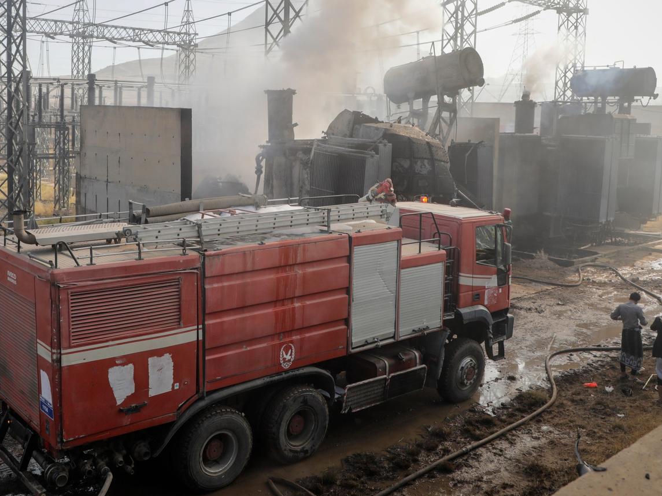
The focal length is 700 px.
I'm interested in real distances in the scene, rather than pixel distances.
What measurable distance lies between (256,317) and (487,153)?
46.4ft

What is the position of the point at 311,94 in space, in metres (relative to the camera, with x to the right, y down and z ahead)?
(-0.67, -5.20, 24.01)

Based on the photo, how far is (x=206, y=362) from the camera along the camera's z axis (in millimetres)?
6502

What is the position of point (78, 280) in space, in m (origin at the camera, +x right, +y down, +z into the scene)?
(-2.05, 0.27, 5.53)

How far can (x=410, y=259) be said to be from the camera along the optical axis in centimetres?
851

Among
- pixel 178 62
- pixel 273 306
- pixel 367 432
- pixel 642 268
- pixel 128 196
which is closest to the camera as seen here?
pixel 273 306

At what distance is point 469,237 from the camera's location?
31.1 ft

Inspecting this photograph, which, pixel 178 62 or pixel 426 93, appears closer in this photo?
pixel 426 93

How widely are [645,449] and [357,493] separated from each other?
321cm

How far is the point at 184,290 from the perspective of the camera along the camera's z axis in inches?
246

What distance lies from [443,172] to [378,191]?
315 inches

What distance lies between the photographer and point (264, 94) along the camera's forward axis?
912 inches

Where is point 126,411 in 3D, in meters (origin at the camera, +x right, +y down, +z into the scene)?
(-1.75, 1.42, 5.91)

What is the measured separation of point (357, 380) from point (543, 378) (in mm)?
4023

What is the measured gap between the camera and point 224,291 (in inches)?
260

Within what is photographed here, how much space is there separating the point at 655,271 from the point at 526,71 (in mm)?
25881

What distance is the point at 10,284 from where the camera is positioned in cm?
617

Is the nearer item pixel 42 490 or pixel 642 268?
pixel 42 490

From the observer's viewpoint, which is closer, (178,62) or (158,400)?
(158,400)

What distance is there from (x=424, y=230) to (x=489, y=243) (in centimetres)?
93

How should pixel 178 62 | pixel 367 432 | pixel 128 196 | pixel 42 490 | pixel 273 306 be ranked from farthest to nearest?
pixel 178 62
pixel 128 196
pixel 367 432
pixel 273 306
pixel 42 490

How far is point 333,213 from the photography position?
8.14 meters

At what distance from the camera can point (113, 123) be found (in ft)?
58.3
